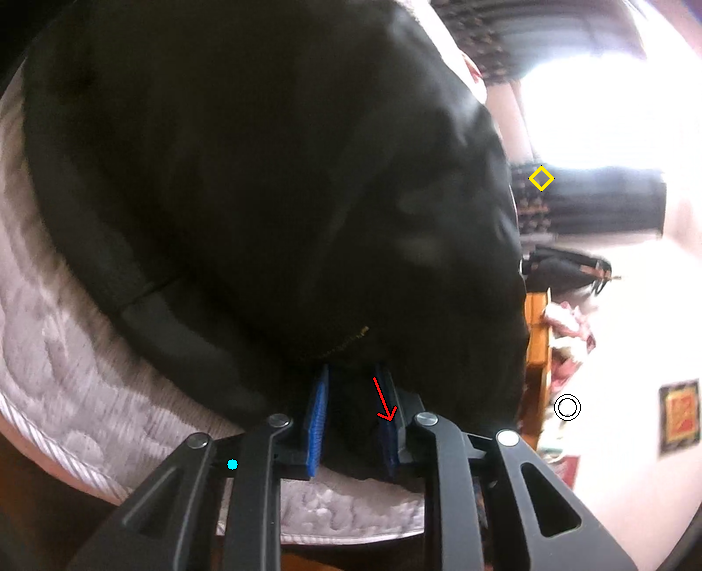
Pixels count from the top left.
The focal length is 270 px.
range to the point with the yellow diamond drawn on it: 230.8 cm
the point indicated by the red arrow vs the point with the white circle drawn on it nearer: the point indicated by the red arrow
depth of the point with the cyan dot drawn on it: 6.1 cm
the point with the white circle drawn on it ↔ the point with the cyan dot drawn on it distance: 264.0 cm
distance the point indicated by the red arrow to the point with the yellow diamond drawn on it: 345.6 cm
